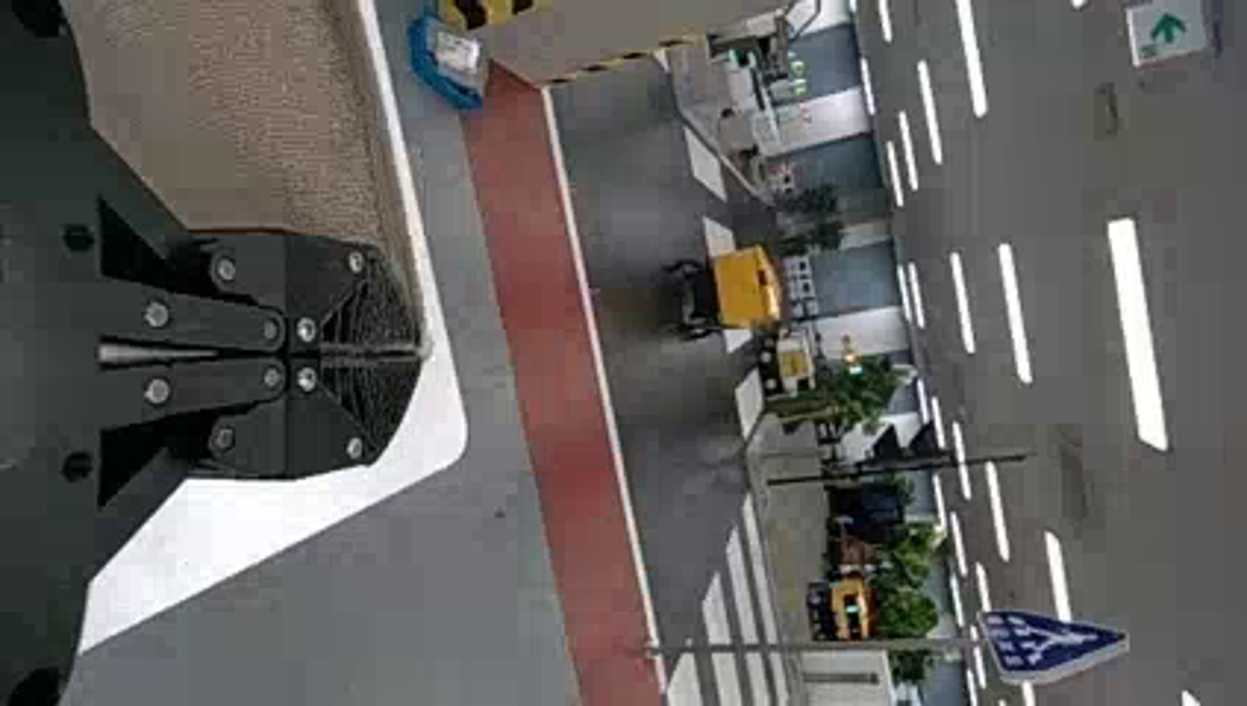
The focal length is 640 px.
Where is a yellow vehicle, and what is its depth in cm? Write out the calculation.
Location: (730, 289)
Edge pixels: (721, 258), (732, 328)
Size in pixels = √((732 - 721)² + (328 - 258)²) = 71 px
True size ≈ 53.3 cm
Distance = focal length × true size / size in pixels = 640 × 53.3 / 71 = 480.5 cm
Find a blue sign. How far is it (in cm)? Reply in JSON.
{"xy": [1045, 648], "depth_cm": 251.0}
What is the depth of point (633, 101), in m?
4.90
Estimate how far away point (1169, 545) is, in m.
3.55
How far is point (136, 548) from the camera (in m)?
0.34
